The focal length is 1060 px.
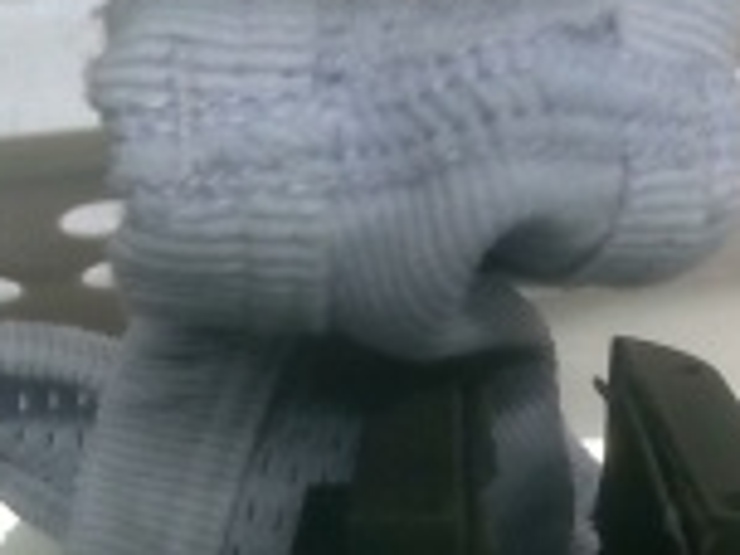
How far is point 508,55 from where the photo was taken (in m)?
0.063

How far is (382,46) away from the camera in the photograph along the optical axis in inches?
2.51

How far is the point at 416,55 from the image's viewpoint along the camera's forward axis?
64 millimetres

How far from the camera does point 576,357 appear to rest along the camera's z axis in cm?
13.9

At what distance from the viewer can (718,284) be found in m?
0.149

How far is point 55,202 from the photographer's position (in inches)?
3.86

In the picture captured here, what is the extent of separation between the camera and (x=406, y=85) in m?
0.064

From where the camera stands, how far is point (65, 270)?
100 mm

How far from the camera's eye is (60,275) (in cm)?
10.0
